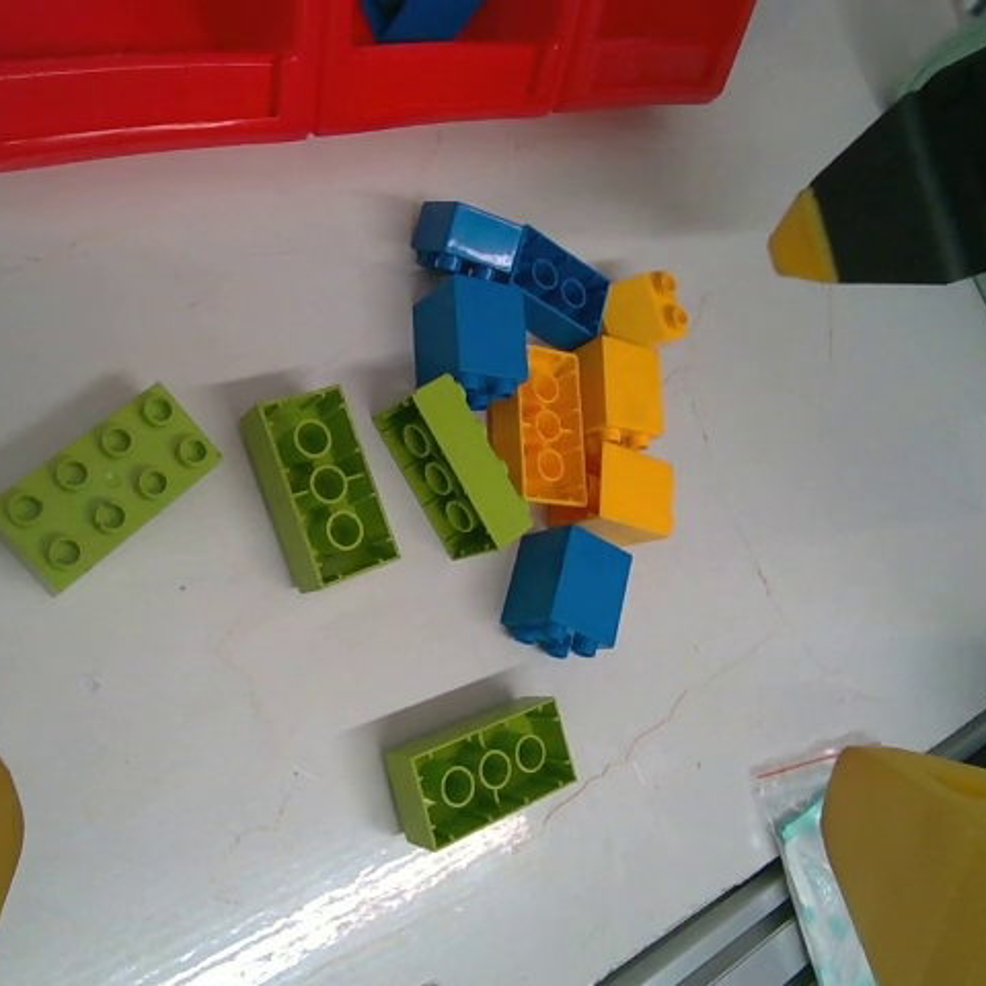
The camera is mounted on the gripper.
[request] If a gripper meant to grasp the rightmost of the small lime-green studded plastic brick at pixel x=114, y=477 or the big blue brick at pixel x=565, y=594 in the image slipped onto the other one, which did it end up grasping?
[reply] the small lime-green studded plastic brick
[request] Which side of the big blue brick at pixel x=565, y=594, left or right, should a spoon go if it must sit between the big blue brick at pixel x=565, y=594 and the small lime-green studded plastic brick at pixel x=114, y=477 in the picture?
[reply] left
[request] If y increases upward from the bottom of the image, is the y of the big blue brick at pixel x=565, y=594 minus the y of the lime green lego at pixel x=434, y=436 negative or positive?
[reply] negative
